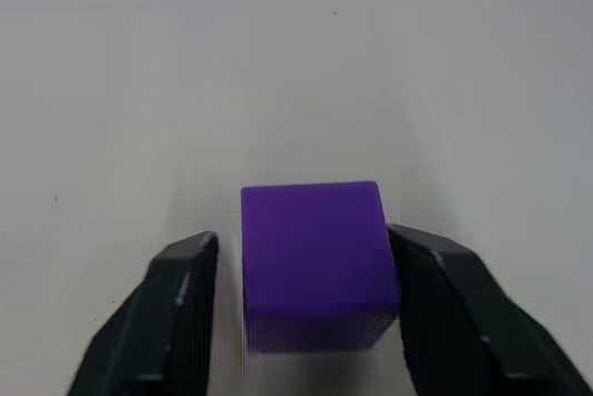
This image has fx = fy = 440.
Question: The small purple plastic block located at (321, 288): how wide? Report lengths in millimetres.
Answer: 29 mm

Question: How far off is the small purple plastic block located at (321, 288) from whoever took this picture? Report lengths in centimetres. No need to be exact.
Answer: 8 cm

